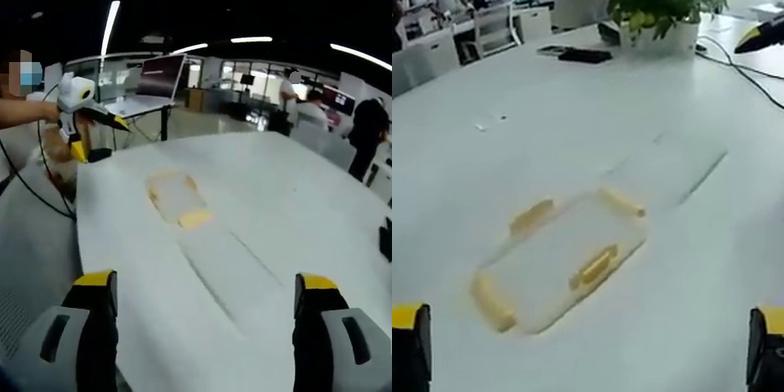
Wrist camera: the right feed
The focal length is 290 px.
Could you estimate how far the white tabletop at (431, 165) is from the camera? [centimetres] 47.1 centimetres.
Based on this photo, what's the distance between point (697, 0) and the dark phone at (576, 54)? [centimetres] 42.0 centimetres.
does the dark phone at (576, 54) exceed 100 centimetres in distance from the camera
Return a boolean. False
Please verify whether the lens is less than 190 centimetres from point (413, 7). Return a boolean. False
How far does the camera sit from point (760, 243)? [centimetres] 28.7 centimetres.
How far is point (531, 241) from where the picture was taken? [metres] 0.326 metres.
